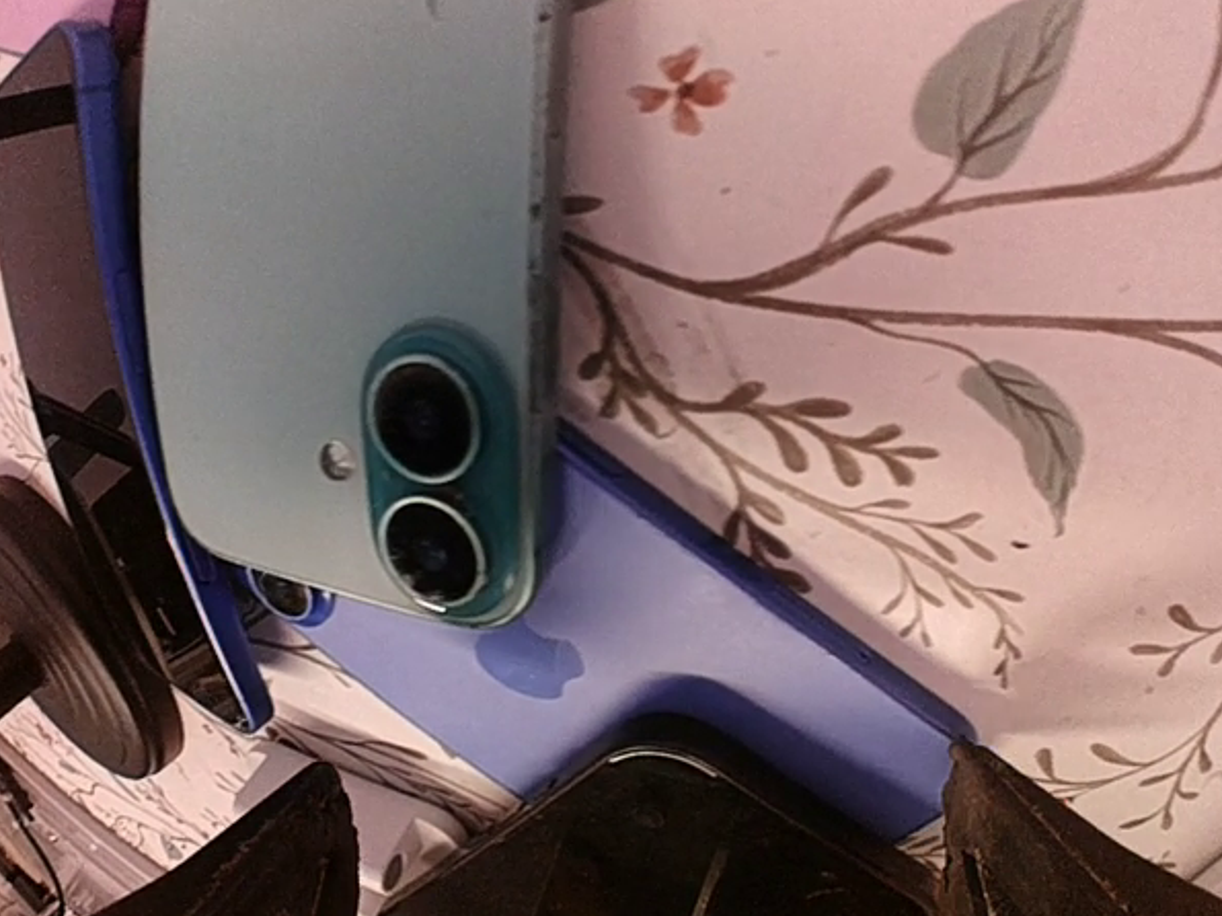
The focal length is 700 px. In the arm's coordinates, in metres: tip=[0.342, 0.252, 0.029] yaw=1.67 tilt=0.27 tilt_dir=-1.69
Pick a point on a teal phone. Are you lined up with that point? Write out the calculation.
Teal phone: pixel (352, 120)
Spot straight below the gripper: (661, 767)
Gap right in the image: about -0.036 m
Gap up in the image: about 0.093 m
Image right, in the arm's axes = (cos(yaw), sin(yaw)) = (cos(1.67), sin(1.67)) = (-0.099, 0.995)
Image up, in the arm's axes = (-sin(yaw), cos(yaw)) = (-0.995, -0.099)
Move = gap right * image right + gap up * image up = -0.036 * (-0.099, 0.995) + 0.093 * (-0.995, -0.099) = (-0.089, -0.045) m
New position = tip + move = (0.342, 0.252) + (-0.089, -0.045) = (0.253, 0.207) m
Length of the move = sqrt((-0.089)^2 + (-0.045)^2) = 0.100 m
Lined up (within 0.02 m)? 0.100 >= 0.02, so no
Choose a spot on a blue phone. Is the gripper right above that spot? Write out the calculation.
Blue phone: pixel (91, 296)
Spot straight below the gripper: (661, 767)
Gap right in the image: about -0.095 m
Gap up in the image: about 0.075 m
Image right, in the arm's axes = (cos(yaw), sin(yaw)) = (cos(1.67), sin(1.67)) = (-0.099, 0.995)
Image up, in the arm's axes = (-sin(yaw), cos(yaw)) = (-0.995, -0.099)
Move = gap right * image right + gap up * image up = -0.095 * (-0.099, 0.995) + 0.075 * (-0.995, -0.099) = (-0.065, -0.102) m
New position = tip + move = (0.342, 0.252) + (-0.065, -0.102) = (0.277, 0.150) m
Length of the move = sqrt((-0.065)^2 + (-0.102)^2) = 0.121 m
Lined up (within 0.02 m)? 0.121 >= 0.02, so no
